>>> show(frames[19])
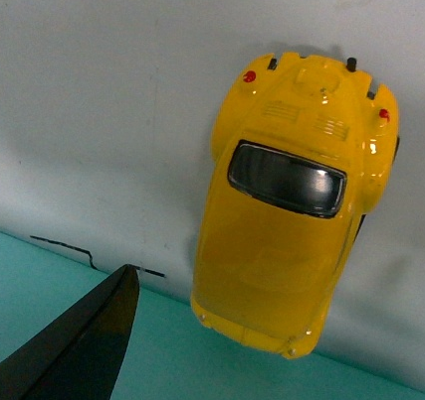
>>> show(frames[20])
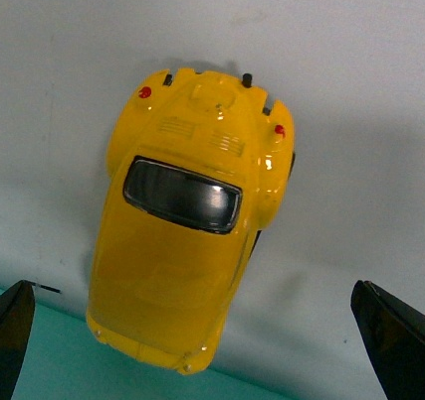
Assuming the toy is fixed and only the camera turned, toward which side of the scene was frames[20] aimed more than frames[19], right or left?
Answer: Right
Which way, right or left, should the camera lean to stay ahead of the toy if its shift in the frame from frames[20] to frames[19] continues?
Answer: Right
